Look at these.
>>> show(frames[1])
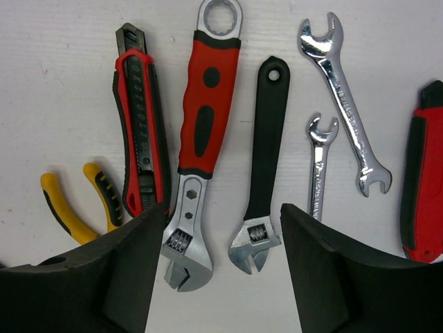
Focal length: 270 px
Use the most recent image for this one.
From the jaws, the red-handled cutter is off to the left as seen in the photo.
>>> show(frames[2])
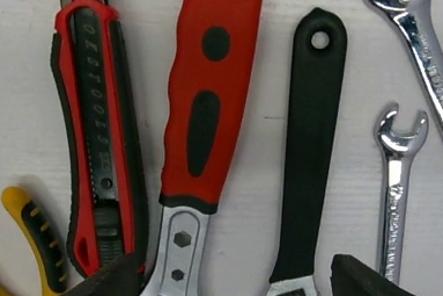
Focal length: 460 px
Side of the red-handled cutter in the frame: left.
